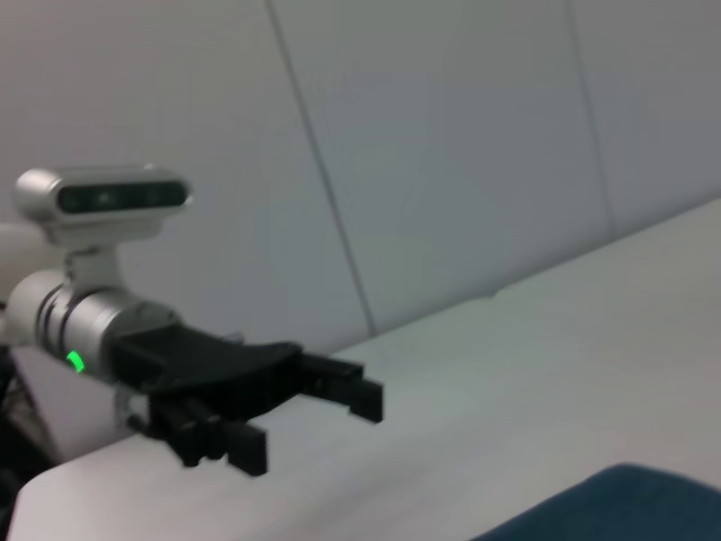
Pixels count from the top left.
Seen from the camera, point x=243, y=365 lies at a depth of 14.5in.
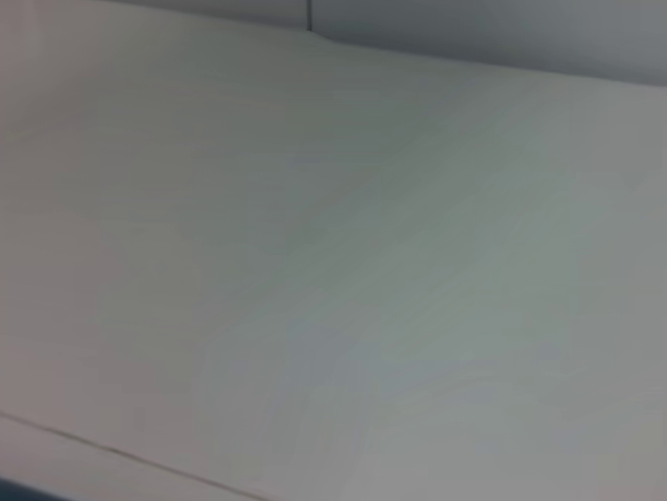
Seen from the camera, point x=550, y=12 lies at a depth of 31.7in.
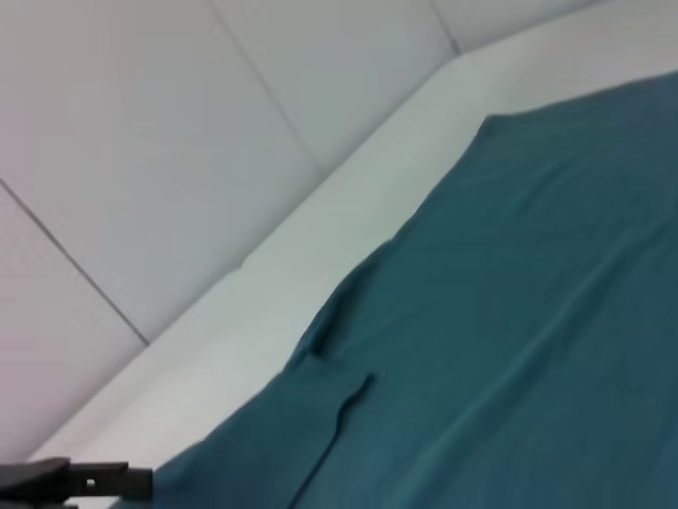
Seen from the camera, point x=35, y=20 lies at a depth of 31.3in.
